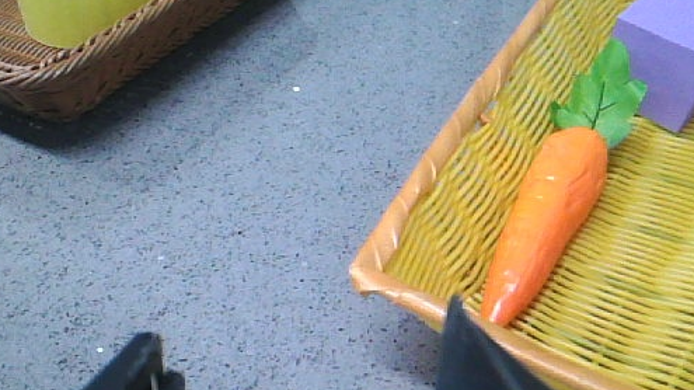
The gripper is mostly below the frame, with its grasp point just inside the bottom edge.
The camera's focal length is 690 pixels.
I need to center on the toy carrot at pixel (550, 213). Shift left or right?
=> Right
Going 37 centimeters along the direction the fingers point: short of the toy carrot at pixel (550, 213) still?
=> No
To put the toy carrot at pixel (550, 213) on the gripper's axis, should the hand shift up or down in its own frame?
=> Down
